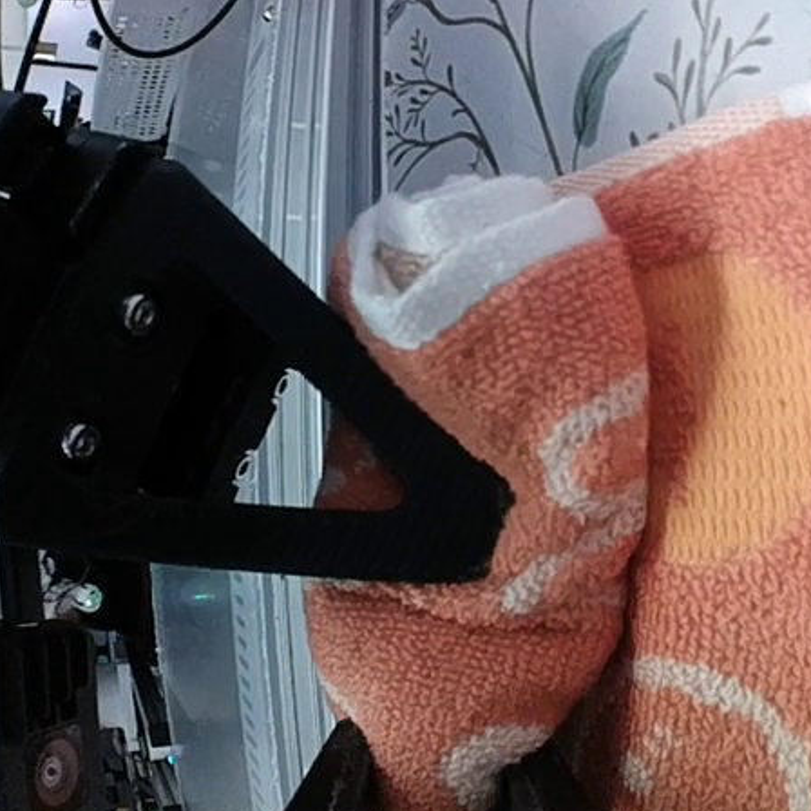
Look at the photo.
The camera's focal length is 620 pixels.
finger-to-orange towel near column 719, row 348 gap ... 75 millimeters
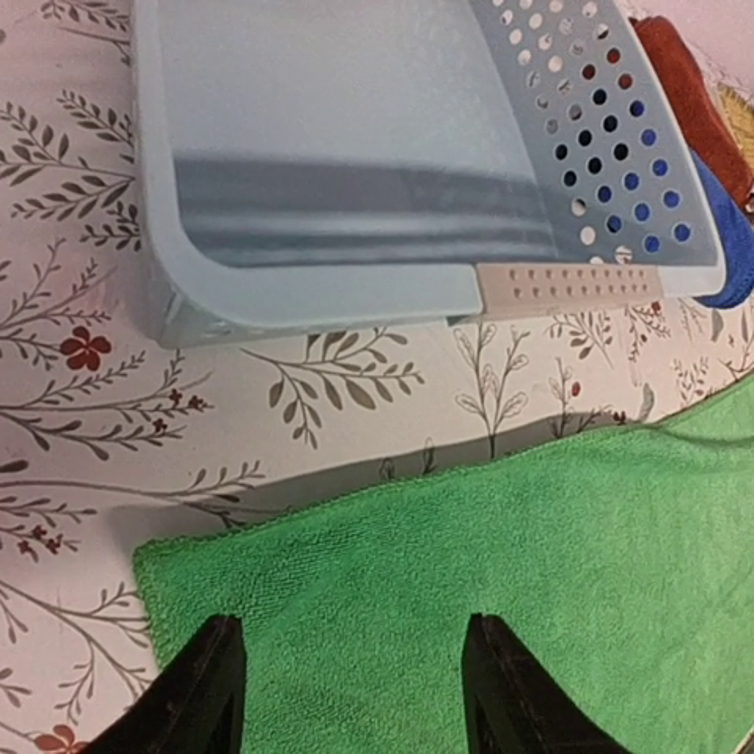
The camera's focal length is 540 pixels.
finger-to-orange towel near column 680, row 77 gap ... 361 millimeters
